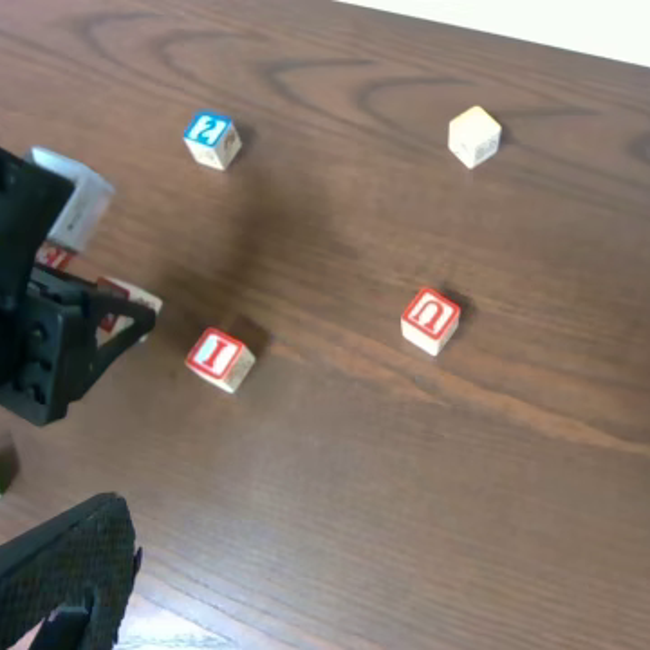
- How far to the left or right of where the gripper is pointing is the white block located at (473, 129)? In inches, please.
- right 1.9 inches
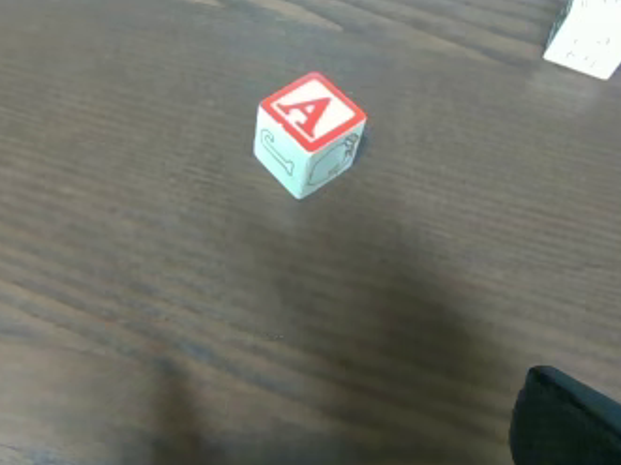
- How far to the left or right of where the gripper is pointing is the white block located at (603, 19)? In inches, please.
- right 6.4 inches
